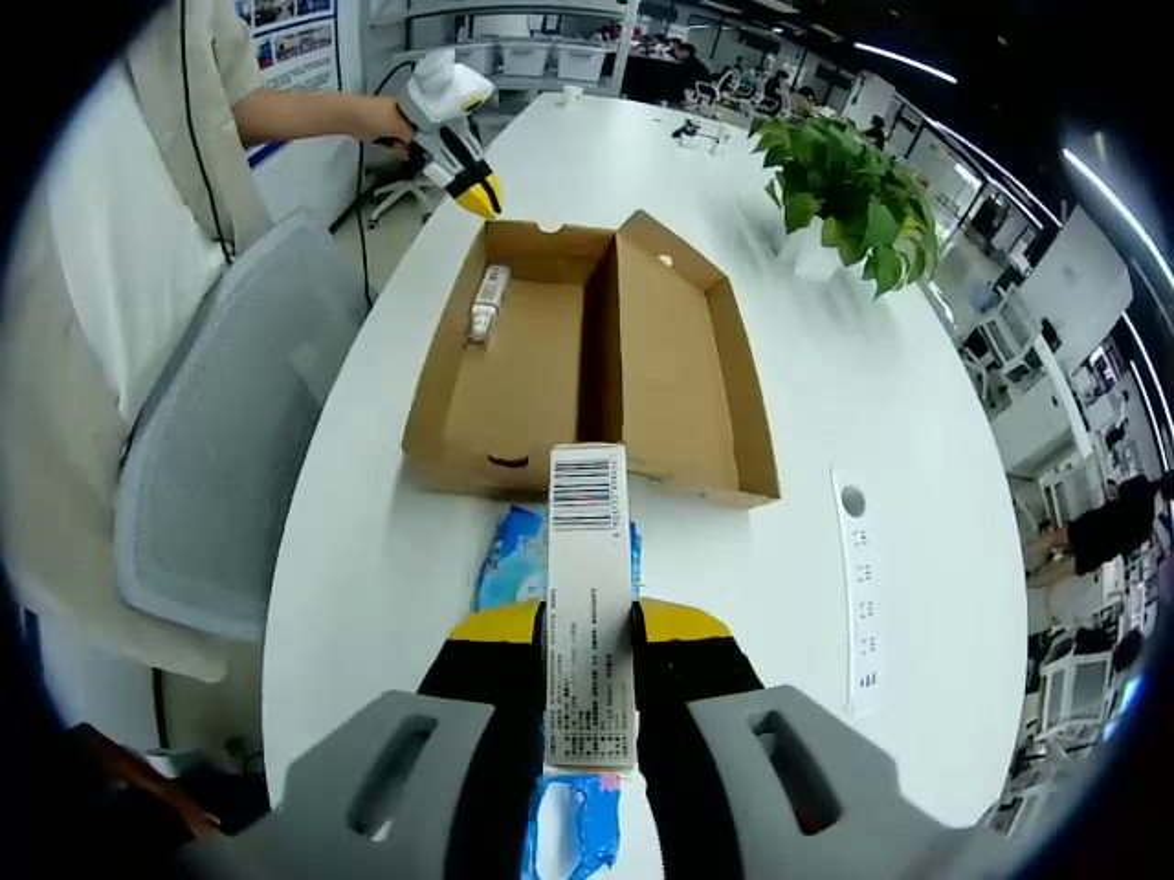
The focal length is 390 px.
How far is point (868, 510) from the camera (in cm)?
36.6
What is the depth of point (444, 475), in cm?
28.3
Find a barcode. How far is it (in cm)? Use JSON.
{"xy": [584, 503], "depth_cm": 13.3}
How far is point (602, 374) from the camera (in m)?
0.35
